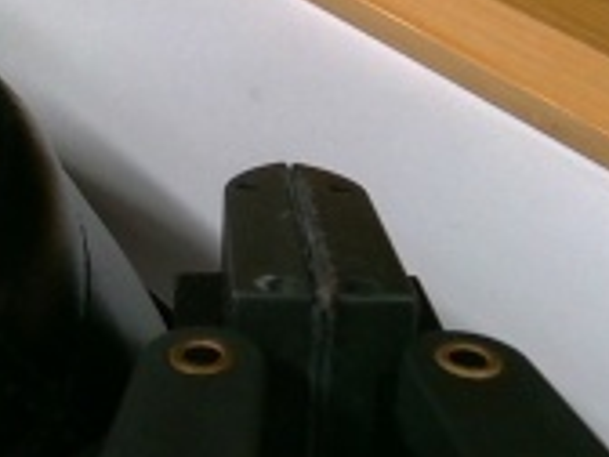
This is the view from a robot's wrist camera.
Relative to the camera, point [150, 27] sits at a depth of 202mm.
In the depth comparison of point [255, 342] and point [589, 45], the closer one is point [255, 342].
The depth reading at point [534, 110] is 179mm.
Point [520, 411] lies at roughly 66mm from the camera.
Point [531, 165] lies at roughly 178mm from the camera.
